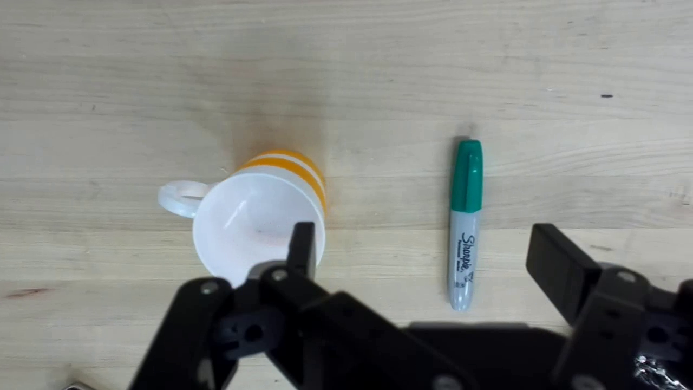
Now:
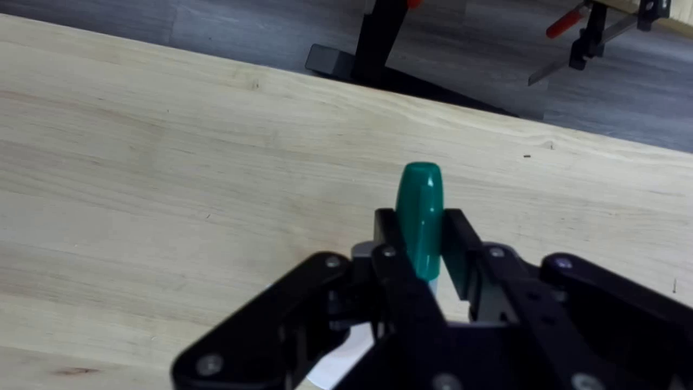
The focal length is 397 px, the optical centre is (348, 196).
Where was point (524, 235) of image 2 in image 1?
[514, 57]
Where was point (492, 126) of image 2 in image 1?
out of view
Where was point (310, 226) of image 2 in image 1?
[223, 96]
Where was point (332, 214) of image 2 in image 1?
[247, 75]
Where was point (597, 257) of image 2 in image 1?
[619, 70]
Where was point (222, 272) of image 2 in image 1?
[136, 171]
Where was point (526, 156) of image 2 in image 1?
out of view
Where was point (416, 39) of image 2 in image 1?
out of view
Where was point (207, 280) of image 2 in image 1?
[121, 183]
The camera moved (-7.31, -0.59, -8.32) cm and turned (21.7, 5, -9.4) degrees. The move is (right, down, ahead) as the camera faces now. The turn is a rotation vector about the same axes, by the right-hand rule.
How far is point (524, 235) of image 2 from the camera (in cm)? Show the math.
In image 1: (514, 57)
Lens distortion: small
Without the rotation = (514, 57) rotated by (-21.7, -5, 9.4) degrees = (475, 238)
Disparity in x = 475 - 524 = -49 px
Pixels from centre = 475 - 348 = 127 px
Depth = (focal length * move right - pixels from centre * move ahead) / disparity = (397 * (-7.31) - 127 * (-8.32)) / (-49) = (-2902.07 - (-1056.64)) / (-49) = -1845.43 / (-49) = 37.7 cm
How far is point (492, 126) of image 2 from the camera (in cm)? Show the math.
In image 1: out of view, so can't triangulate
Depth by eye ~ 37.8 cm
